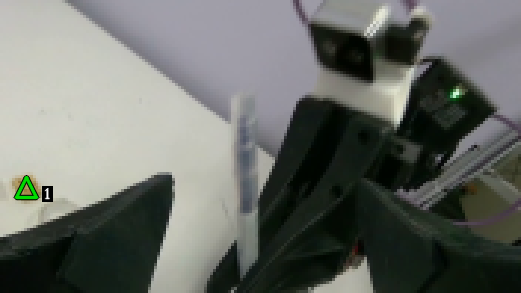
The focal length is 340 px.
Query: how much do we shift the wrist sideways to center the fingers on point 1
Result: Left by 31.5 centimeters
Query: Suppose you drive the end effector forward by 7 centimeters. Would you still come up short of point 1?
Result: Yes
